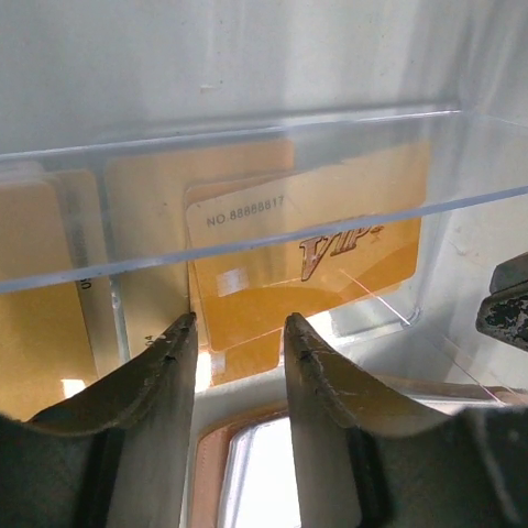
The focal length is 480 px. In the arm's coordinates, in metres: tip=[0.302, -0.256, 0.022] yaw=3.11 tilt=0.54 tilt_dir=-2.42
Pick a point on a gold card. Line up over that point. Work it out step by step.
Gold card: at (304, 275)
Where the gripper would land: (233, 316)
Error right in the image ≈ 0.025 m
Error up in the image ≈ 0.009 m
Image right, in the arm's axes = (cos(yaw), sin(yaw)) = (cos(3.11), sin(3.11)) = (-1.000, 0.032)
Image up, in the arm's axes = (-sin(yaw), cos(yaw)) = (-0.032, -1.000)
Move = error right × image right + error up × image up = 0.025 × (-1.000, 0.032) + 0.009 × (-0.032, -1.000) = (-0.025, -0.008) m
Target = tip + move = (0.302, -0.256) + (-0.025, -0.008) = (0.277, -0.264) m
Length of the move = √((-0.025)² + (-0.008)²) = 0.026 m
Lined up to begin with (within 0.02 m)? 0.026 ≥ 0.02, so no
